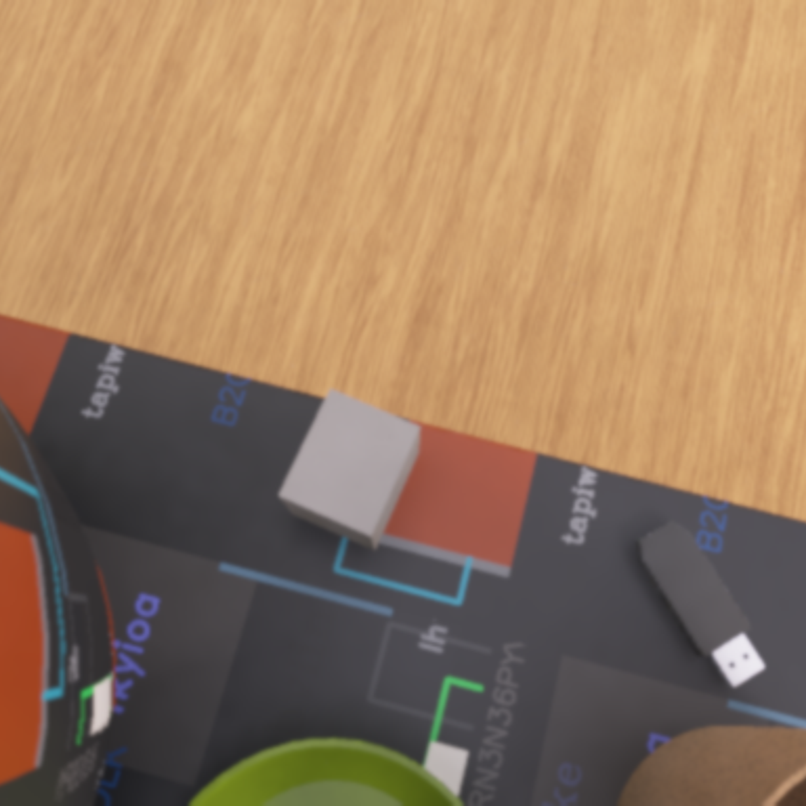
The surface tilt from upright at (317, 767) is 43°.
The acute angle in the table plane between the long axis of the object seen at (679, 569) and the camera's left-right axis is 60°.
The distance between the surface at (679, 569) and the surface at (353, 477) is 11 cm.
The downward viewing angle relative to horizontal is 74°.
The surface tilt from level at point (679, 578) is 0°.
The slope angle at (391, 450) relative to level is 0°.
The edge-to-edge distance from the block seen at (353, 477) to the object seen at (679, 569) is 8 cm.
